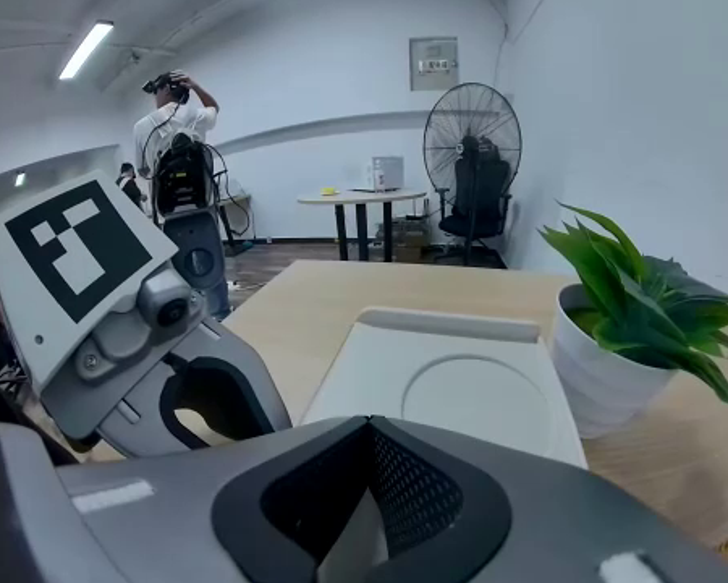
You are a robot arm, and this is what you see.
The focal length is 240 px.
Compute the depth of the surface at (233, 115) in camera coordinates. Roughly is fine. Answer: Maybe 2.55 metres.
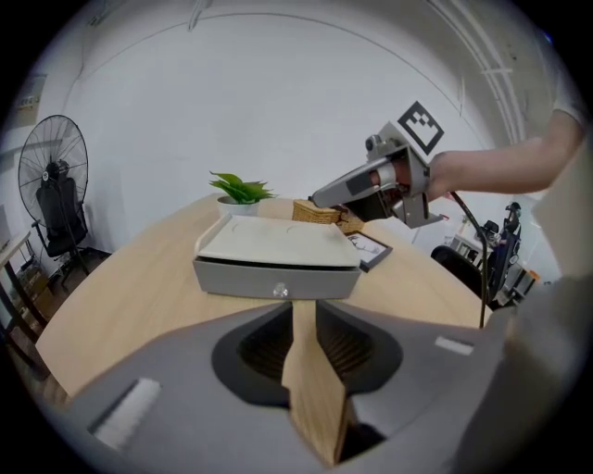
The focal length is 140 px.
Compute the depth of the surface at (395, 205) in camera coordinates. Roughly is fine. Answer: Maybe 0.16 metres.
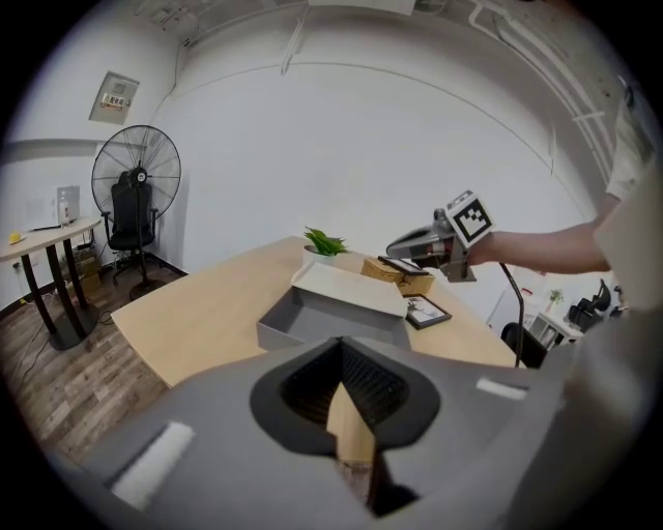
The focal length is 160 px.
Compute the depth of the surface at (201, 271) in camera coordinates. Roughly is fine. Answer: Maybe 0.36 metres.
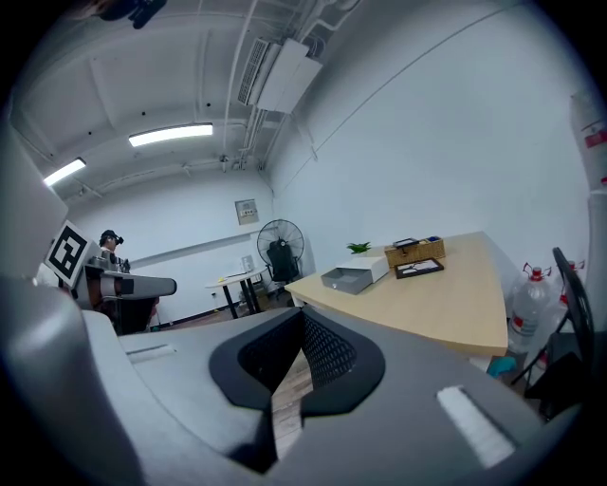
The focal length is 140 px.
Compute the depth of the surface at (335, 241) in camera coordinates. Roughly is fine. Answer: Maybe 1.89 metres.
